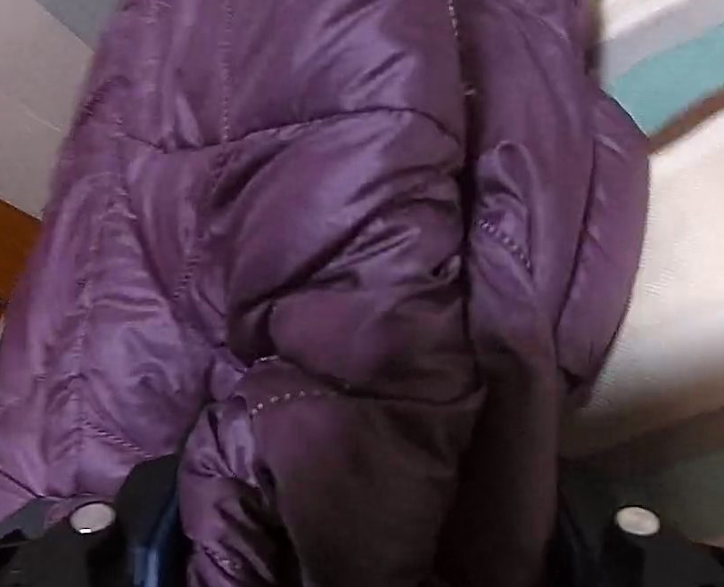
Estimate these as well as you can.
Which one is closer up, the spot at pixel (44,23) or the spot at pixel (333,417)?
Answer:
That would be the spot at pixel (333,417).
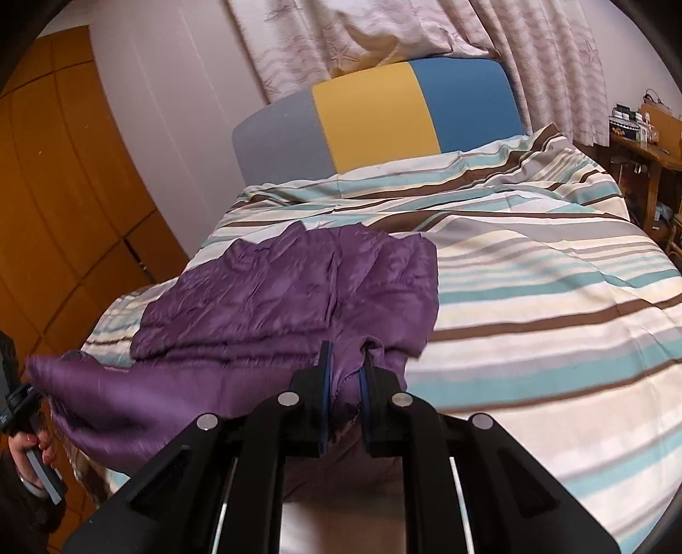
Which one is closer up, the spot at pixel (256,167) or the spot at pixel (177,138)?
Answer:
That would be the spot at pixel (256,167).
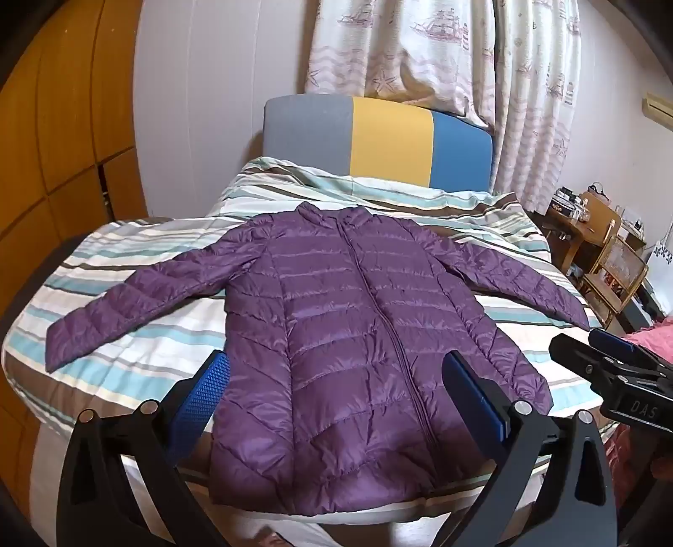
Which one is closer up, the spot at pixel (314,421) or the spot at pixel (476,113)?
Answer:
That would be the spot at pixel (314,421).
